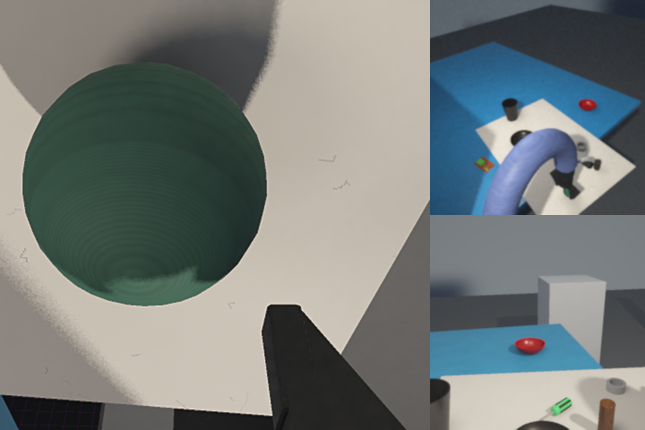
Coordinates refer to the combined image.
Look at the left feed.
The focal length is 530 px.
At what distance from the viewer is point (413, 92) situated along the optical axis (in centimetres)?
12.4

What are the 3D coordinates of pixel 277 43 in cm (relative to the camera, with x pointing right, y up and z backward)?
(1.3, 3.7, -11.5)

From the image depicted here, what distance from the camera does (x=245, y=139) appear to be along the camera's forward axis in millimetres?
97

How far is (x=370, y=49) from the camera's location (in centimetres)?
11.7

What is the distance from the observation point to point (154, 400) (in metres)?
0.224

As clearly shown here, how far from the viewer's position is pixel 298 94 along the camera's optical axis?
0.124m

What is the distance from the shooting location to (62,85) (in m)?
0.121

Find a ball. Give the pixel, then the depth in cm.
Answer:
(144, 184), 8.5 cm

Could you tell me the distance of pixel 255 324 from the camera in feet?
0.610

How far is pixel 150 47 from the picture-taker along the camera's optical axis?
115 mm

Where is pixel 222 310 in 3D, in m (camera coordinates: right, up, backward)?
(0.002, -0.032, -0.180)

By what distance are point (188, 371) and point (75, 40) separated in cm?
13.8
